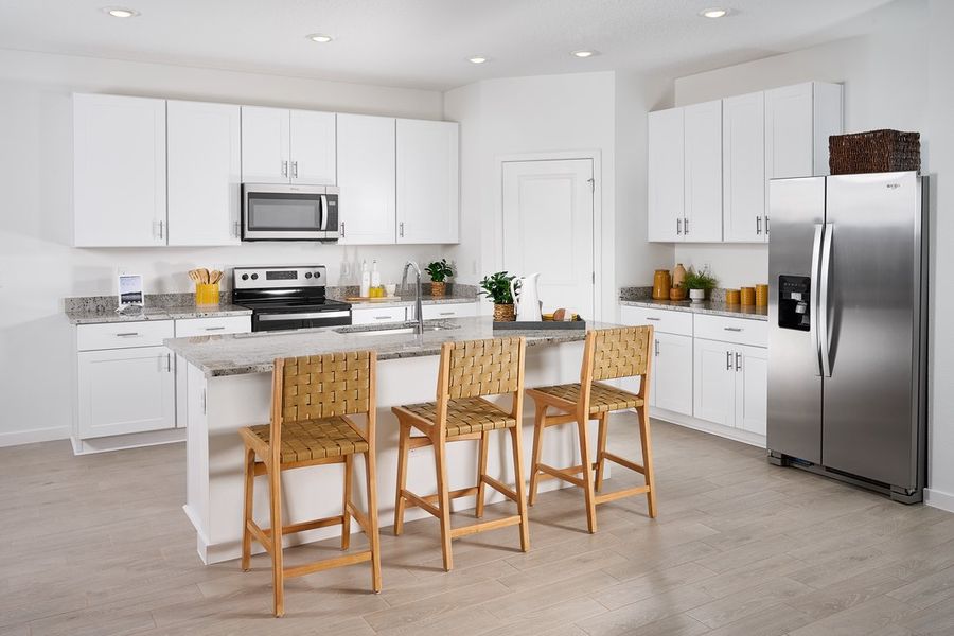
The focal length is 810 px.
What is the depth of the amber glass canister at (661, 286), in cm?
622.3
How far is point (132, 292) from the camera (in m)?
5.508
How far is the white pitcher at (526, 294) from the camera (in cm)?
420.7
